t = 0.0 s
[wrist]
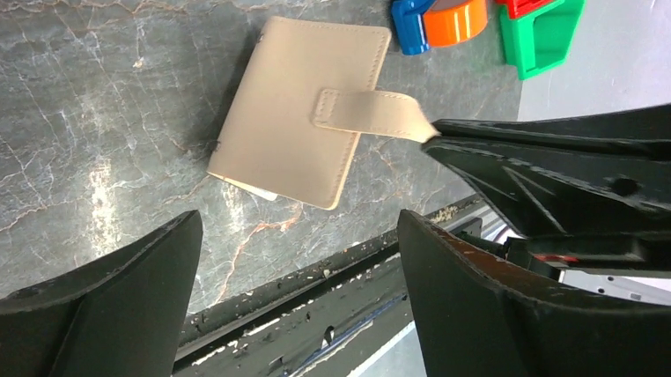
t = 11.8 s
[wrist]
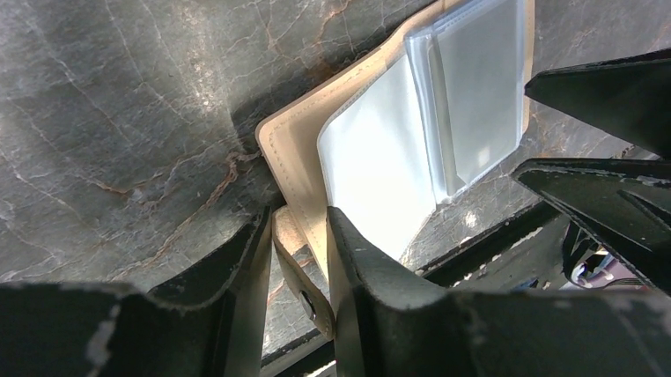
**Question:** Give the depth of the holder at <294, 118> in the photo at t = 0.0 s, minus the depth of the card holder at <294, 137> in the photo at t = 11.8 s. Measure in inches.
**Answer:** 2.8 inches

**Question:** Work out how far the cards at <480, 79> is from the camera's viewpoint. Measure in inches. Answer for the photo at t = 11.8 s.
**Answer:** 7.0 inches

